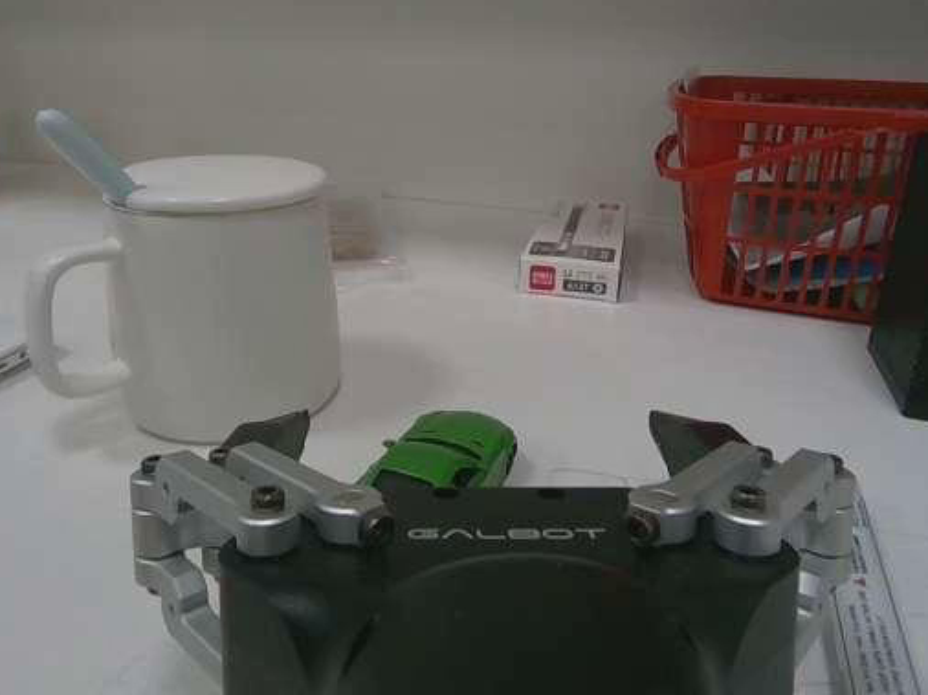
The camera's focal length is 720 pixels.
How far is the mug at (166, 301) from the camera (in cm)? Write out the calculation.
Actual size: about 10.9 cm
Edges: (26, 308), (333, 294)
Apparent size = sqrt((333 - 26)^2 + (308 - 294)^2) = 307 px
Depth = focal length * actual size / apparent size = 720 * 10.9 / 307 = 25.6 cm
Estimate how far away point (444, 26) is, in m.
0.58
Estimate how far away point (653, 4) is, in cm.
52.2
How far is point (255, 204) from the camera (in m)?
0.25
